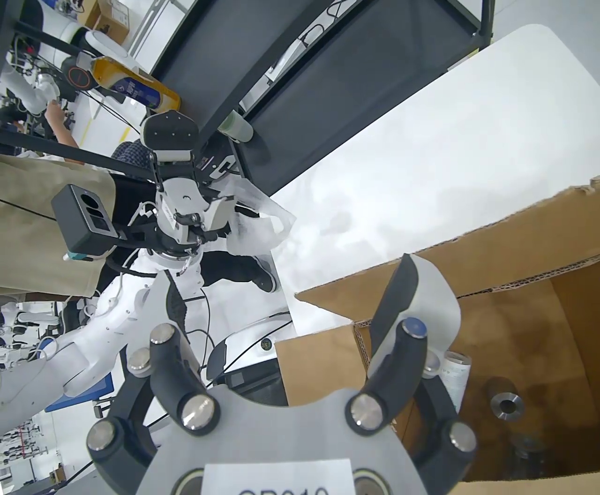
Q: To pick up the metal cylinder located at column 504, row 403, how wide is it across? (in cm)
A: 4
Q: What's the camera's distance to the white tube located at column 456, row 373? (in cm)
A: 30
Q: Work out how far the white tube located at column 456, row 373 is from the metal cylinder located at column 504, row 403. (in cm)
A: 7
